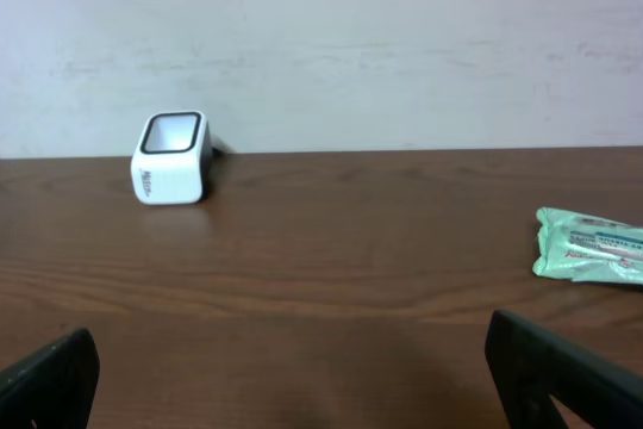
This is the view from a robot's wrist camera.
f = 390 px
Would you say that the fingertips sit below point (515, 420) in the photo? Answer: No.
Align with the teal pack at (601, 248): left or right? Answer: Right, no doubt.
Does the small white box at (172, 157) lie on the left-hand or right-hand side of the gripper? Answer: Going by the photo, left.
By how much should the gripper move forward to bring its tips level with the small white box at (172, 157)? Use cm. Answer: About 37.5 centimetres, forward only.
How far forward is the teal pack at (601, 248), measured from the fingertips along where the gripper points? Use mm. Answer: That'd be 210 millimetres.
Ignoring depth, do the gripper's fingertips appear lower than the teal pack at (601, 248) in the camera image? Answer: Yes.
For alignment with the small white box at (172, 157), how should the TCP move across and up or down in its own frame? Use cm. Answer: Shift 13.3 centimetres to the left and 6.1 centimetres down.
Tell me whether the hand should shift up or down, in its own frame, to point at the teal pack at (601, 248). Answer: In the gripper's frame, pointing straight at the teal pack at (601, 248) requires the gripper to move down.
